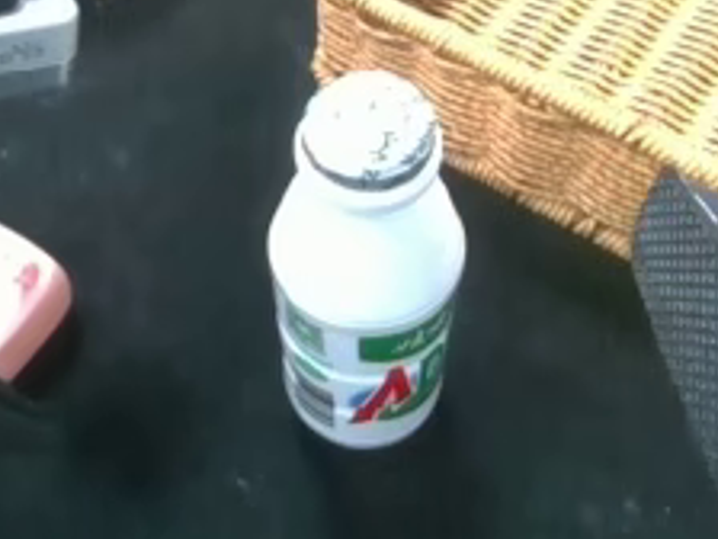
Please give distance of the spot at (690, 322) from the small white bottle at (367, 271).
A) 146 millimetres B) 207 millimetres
A
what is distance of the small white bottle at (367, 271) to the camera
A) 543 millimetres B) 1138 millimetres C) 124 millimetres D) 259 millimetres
D
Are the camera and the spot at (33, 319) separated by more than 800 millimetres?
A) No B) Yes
A
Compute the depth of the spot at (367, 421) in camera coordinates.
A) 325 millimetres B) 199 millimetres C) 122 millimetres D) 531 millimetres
A
